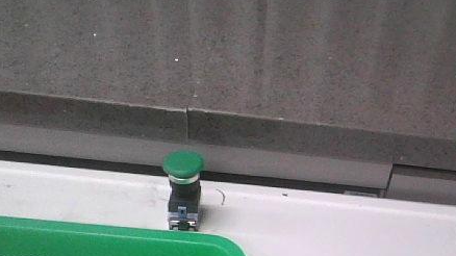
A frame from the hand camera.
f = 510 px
Depth to the green button at (182, 164), please. (in inches) Digits only.
Answer:
18.9
Does the width of the green button at (182, 164) exceed 3 in? Reply YES or NO.
Answer:
NO
